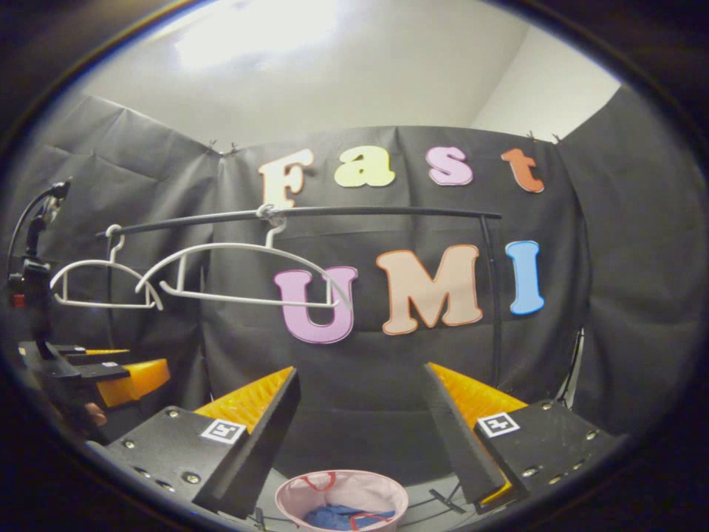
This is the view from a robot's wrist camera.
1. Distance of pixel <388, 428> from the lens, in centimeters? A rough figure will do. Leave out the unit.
65
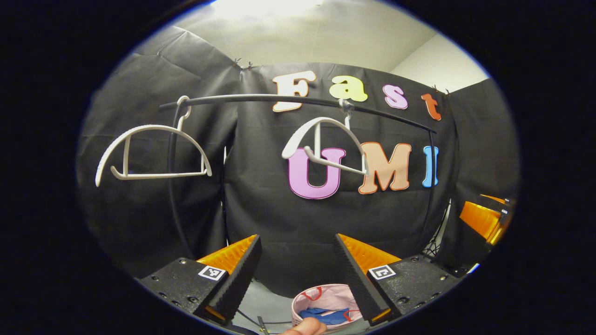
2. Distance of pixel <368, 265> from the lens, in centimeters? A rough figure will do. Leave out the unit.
8
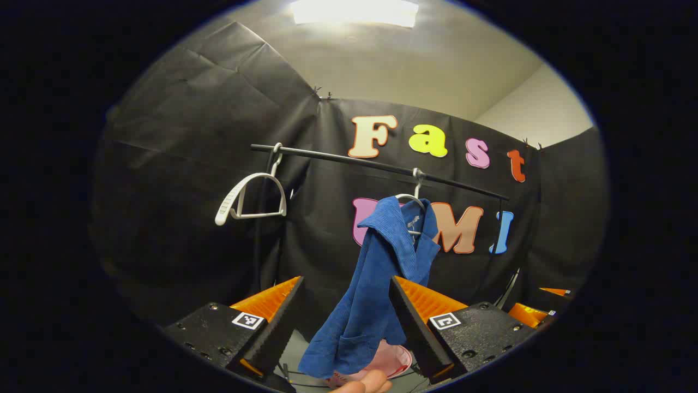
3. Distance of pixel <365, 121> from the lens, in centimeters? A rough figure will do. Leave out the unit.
96
